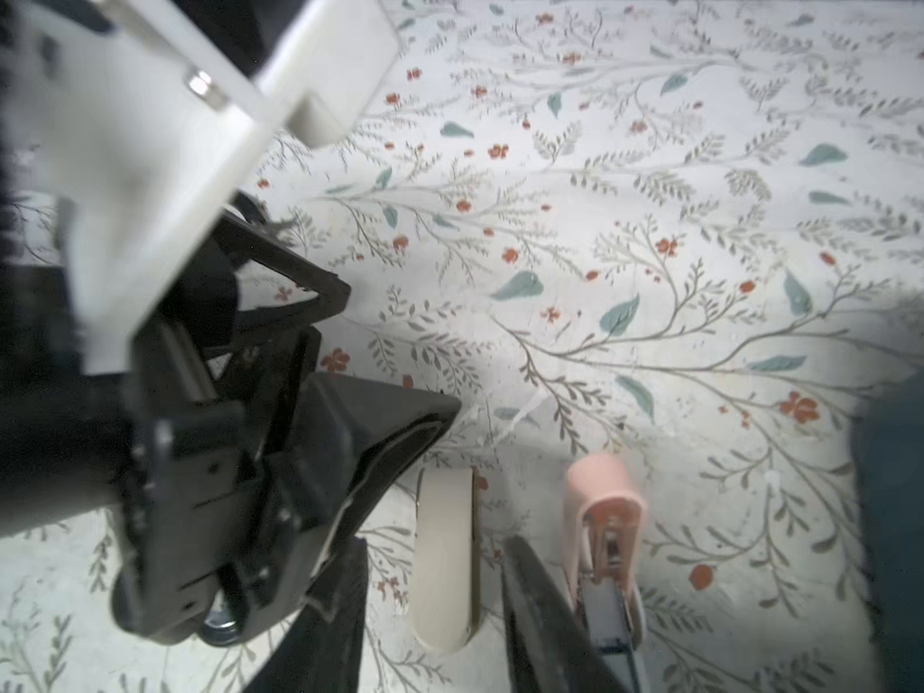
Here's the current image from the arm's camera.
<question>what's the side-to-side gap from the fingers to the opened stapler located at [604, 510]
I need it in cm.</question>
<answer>5.4 centimeters right</answer>
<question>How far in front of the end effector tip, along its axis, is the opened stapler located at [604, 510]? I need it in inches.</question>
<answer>0.9 inches</answer>
